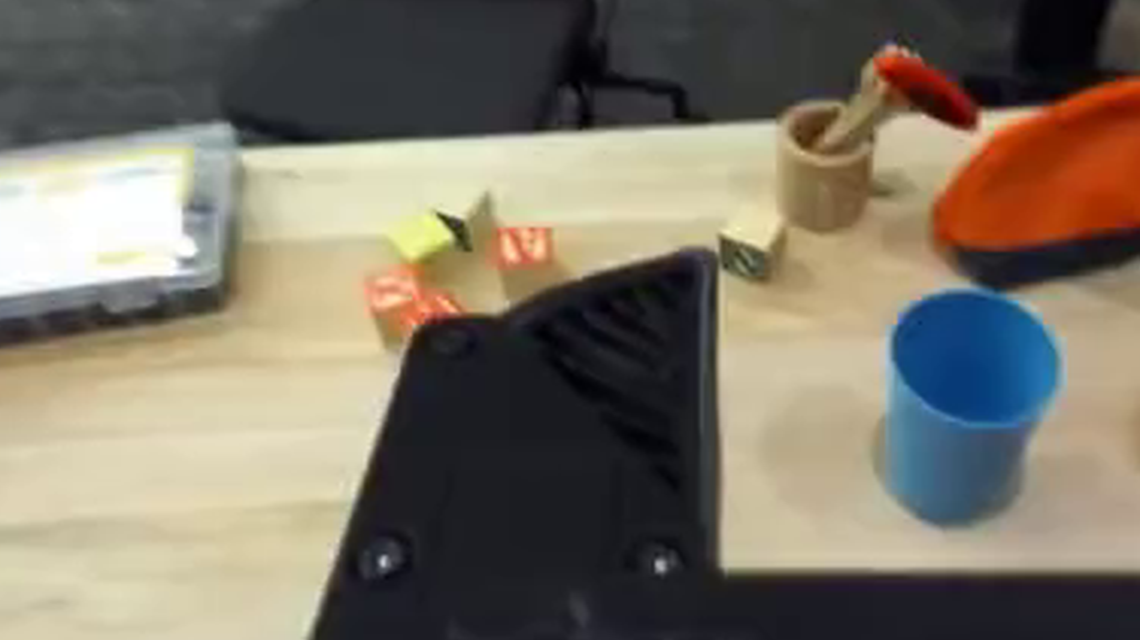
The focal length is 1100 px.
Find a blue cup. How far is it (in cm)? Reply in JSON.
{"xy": [974, 350], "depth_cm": 53.1}
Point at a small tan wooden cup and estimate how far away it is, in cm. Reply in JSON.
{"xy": [820, 180], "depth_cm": 65.3}
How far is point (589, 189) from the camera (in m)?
0.71
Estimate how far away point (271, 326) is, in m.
0.63
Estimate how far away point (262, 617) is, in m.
0.51
